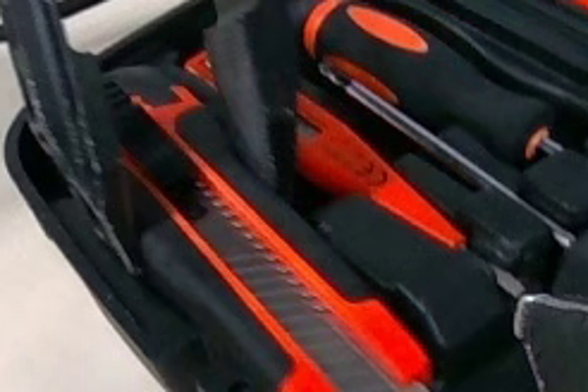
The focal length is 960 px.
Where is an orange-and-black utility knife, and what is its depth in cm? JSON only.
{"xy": [230, 249], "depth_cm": 22.2}
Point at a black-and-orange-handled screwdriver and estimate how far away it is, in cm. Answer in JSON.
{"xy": [357, 39], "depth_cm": 27.8}
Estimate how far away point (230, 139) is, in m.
0.25
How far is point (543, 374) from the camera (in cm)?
9.8
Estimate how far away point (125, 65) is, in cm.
28.0
